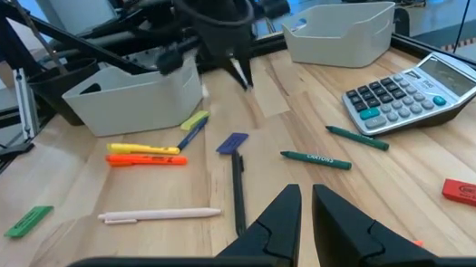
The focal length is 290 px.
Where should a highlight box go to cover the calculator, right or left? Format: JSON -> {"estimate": "right"}
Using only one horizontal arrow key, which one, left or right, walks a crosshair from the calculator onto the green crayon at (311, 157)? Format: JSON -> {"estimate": "left"}
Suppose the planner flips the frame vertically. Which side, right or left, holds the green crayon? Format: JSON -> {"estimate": "right"}
